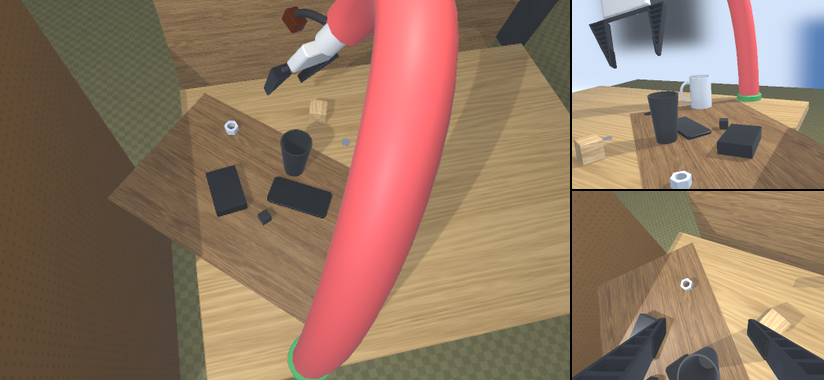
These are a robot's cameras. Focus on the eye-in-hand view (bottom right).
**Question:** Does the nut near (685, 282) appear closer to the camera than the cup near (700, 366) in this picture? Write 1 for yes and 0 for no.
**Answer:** 0

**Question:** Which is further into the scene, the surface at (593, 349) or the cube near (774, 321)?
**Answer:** I think the surface at (593, 349).

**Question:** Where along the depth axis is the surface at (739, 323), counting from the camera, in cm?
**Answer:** 31.0 centimetres or so.

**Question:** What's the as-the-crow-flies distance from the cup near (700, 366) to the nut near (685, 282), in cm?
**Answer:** Close to 22.2 centimetres.

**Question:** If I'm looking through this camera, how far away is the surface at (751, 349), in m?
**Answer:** I'd say 0.289 metres.

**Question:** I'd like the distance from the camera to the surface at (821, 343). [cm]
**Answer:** It's roughly 26.4 centimetres from the lens.

